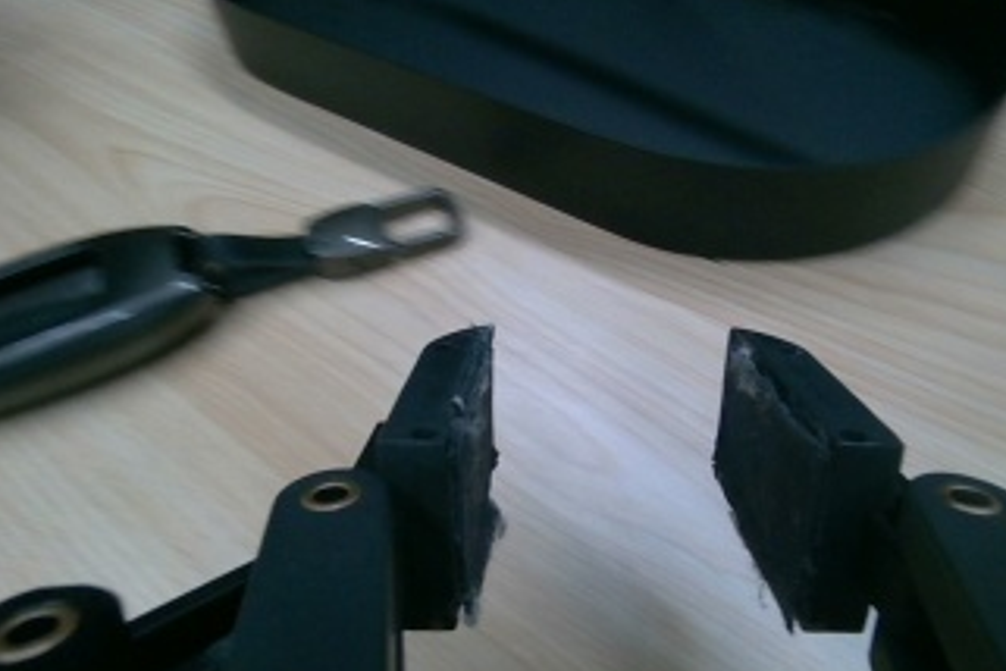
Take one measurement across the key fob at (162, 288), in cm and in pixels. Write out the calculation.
Real size ~ 2.9 cm
Opposite edges: (142, 230), (180, 336)
Size in the image = sqrt((180 - 142)**2 + (336 - 230)**2) = 113 px
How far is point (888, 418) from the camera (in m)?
0.147
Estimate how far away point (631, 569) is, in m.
0.131
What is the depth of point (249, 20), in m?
0.224
